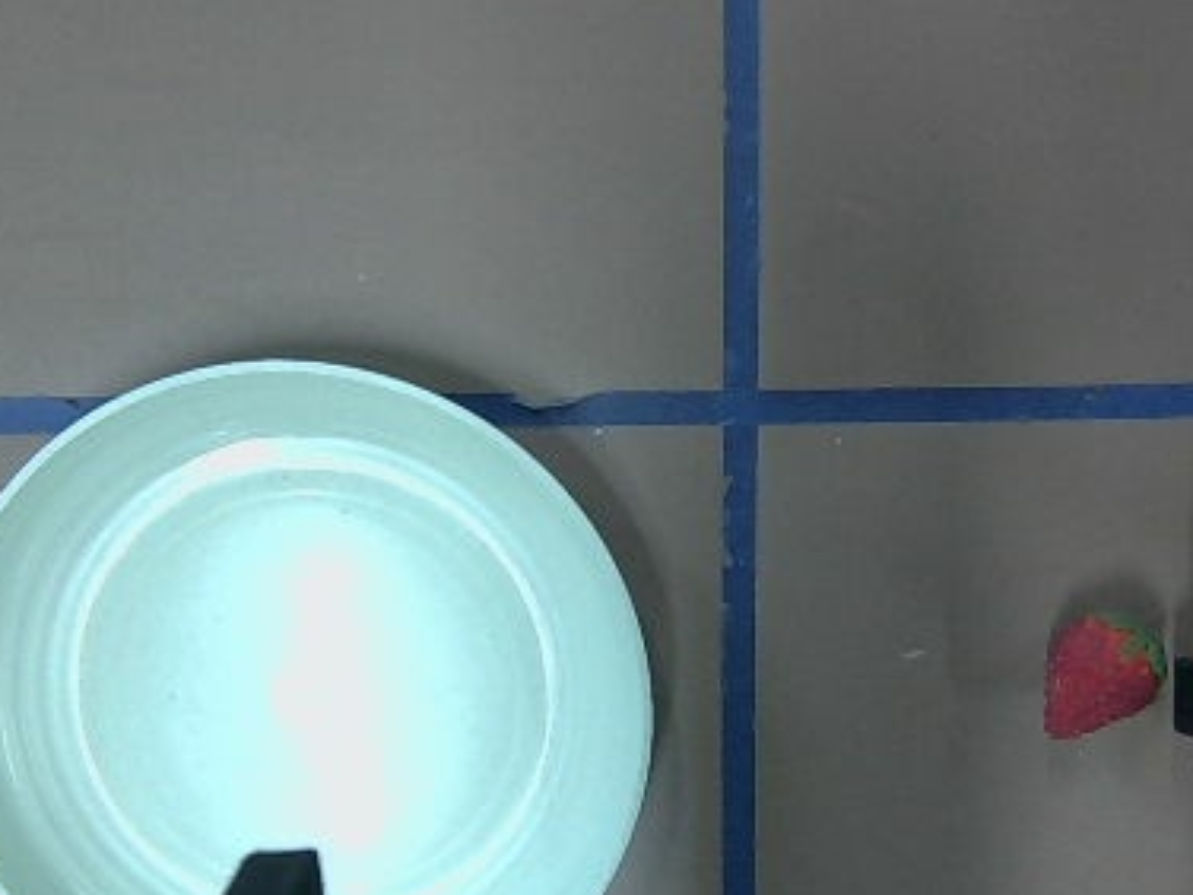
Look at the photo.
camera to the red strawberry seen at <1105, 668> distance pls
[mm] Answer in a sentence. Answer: It's about 421 mm away.
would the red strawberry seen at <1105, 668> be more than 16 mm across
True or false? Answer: True.
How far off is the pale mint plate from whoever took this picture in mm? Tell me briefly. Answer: About 425 mm from the camera.
